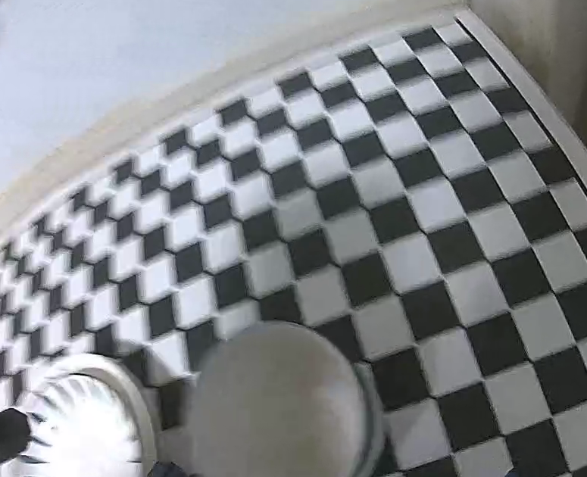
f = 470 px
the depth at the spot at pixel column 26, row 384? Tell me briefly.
The range from the camera to the spot at pixel column 26, row 384 is 49.9 cm.

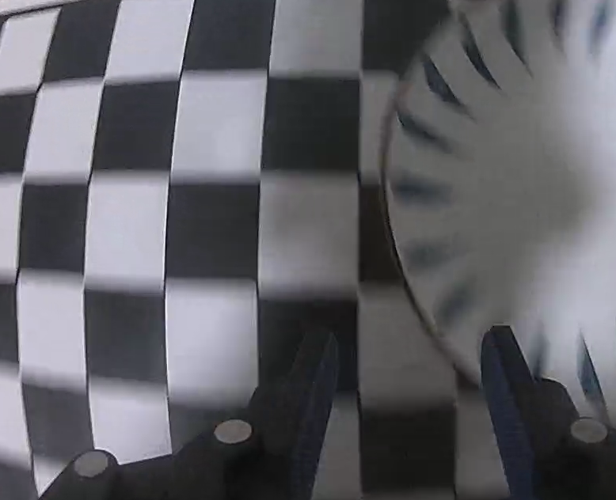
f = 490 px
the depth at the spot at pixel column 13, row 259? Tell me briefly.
The range from the camera to the spot at pixel column 13, row 259 is 24.1 cm.

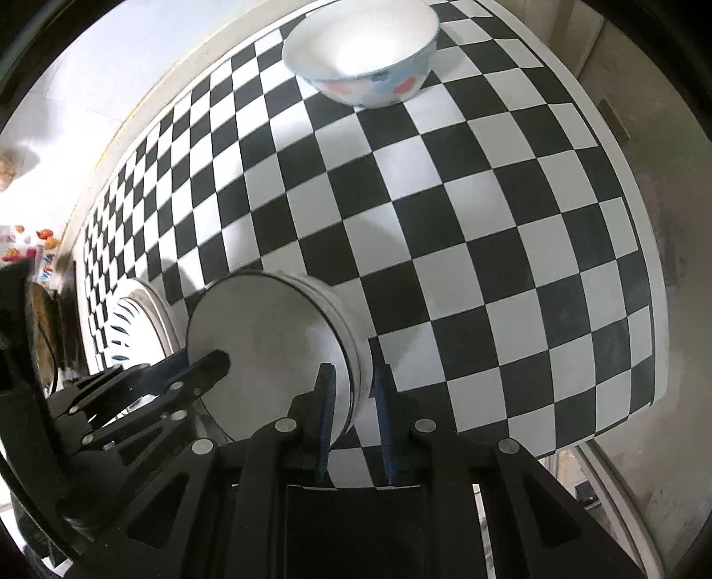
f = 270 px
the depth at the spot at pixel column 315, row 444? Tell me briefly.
The range from the camera to the spot at pixel column 315, row 444 is 7.3 cm.

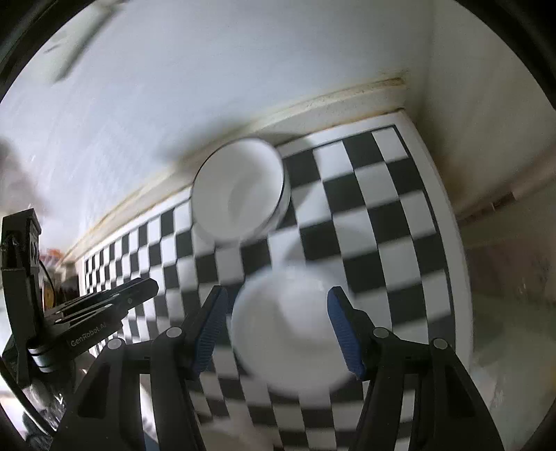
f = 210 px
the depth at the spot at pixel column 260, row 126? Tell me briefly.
The range from the camera to the spot at pixel column 260, row 126 is 26.8 cm.

